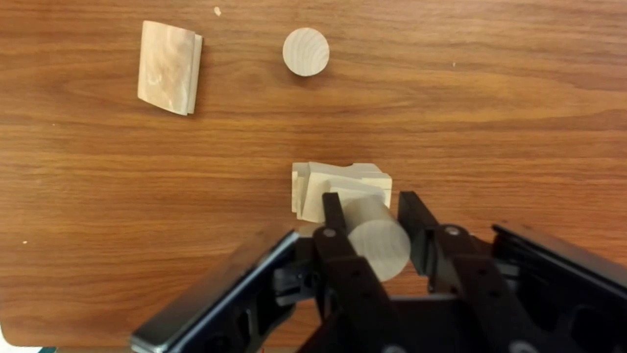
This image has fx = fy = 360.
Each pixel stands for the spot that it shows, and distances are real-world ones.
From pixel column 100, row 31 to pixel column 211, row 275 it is 23.0 cm.
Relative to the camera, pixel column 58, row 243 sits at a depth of 29.2 cm.
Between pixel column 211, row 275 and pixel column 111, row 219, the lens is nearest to pixel column 211, row 275.
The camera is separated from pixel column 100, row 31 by 25.0 cm.
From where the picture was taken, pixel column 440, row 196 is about 28.7 cm away.
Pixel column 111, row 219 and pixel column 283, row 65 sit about 18.3 cm from each other.
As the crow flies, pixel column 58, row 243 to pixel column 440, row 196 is 31.1 cm.
